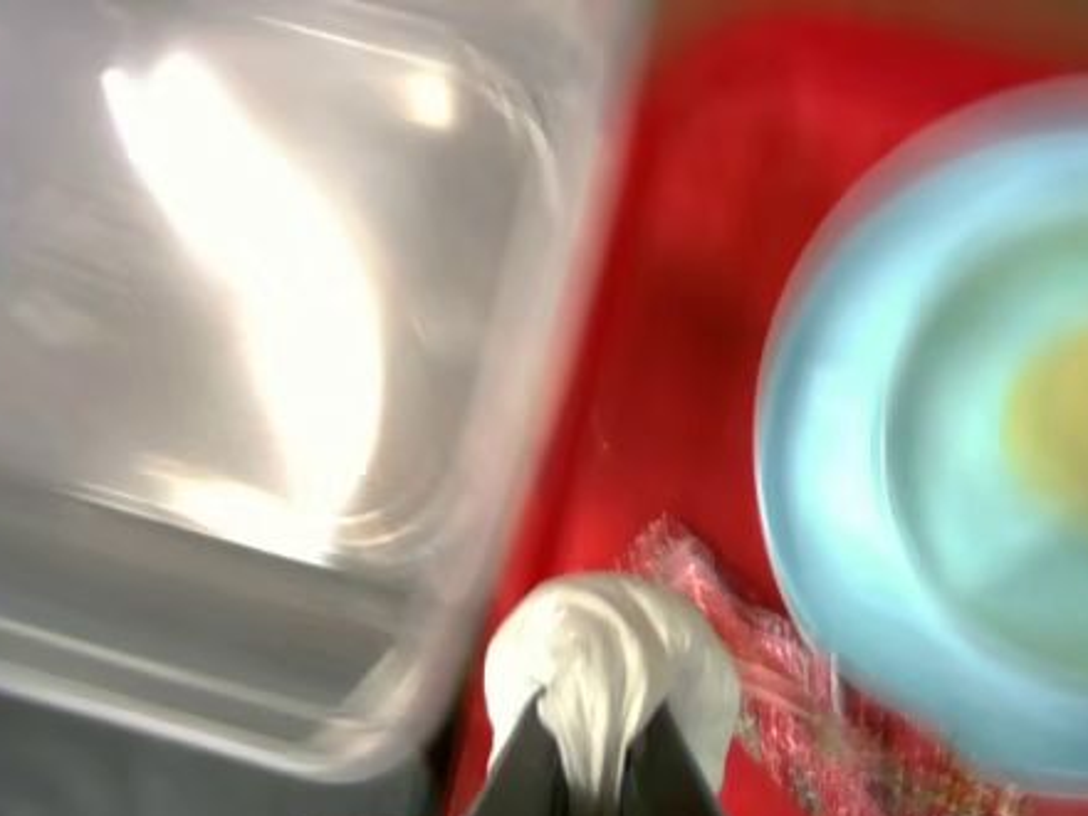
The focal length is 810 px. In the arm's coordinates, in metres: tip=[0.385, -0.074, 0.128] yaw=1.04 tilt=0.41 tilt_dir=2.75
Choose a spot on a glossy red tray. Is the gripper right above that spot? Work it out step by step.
Glossy red tray: pixel (797, 90)
Going straight down, the gripper lands at: (630, 537)
Error right in the picture ≈ 0.047 m
Error up in the picture ≈ 0.132 m
Picture right, in the arm's axes = (cos(yaw), sin(yaw)) = (cos(1.04), sin(1.04)) = (0.506, 0.862)
Picture up, in the arm's axes = (-sin(yaw), cos(yaw)) = (-0.862, 0.506)
Move = error right × picture right + error up × picture up = 0.047 × (0.506, 0.862) + 0.132 × (-0.862, 0.506) = (-0.090, 0.107) m
New position = tip + move = (0.385, -0.074) + (-0.090, 0.107) = (0.295, 0.033) m
Distance to move = √((-0.090)² + 0.107²) = 0.140 m
Lined up (within 0.02 m)? 0.140 ≥ 0.02, so no
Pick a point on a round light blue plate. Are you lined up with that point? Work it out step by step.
Round light blue plate: pixel (896, 508)
Going straight down, the gripper lands at: (630, 537)
Error right in the picture ≈ 0.076 m
Error up in the picture ≈ 0.011 m
Picture right, in the arm's axes = (cos(yaw), sin(yaw)) = (cos(1.04), sin(1.04)) = (0.506, 0.862)
Picture up, in the arm's axes = (-sin(yaw), cos(yaw)) = (-0.862, 0.506)
Move = error right × picture right + error up × picture up = 0.076 × (0.506, 0.862) + 0.011 × (-0.862, 0.506) = (0.029, 0.071) m
New position = tip + move = (0.385, -0.074) + (0.029, 0.071) = (0.414, -0.003) m
Distance to move = √(0.029² + 0.071²) = 0.077 m
Lined up (within 0.02 m)? 0.077 ≥ 0.02, so no
